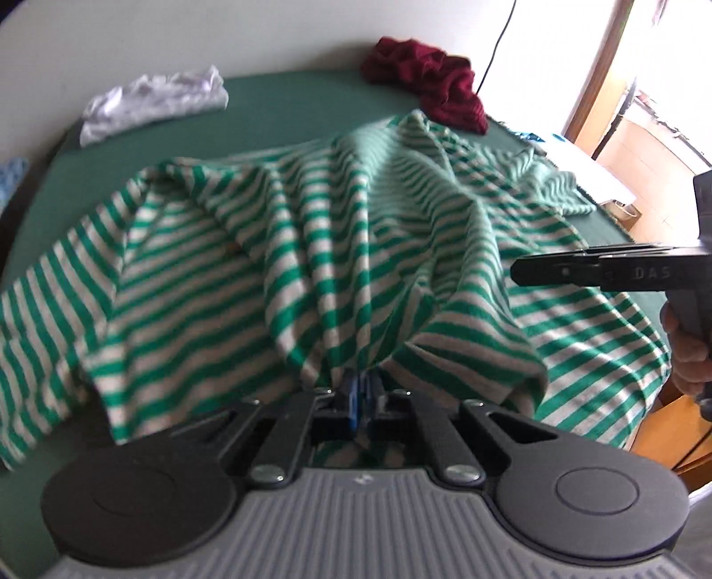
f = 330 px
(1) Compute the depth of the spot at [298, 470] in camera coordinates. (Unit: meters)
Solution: 0.064 meters
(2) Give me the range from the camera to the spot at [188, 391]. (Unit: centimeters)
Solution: 16.6 centimeters
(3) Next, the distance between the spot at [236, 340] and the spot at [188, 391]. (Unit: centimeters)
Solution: 4.5 centimeters
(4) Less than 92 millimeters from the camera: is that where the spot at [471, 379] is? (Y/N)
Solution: N
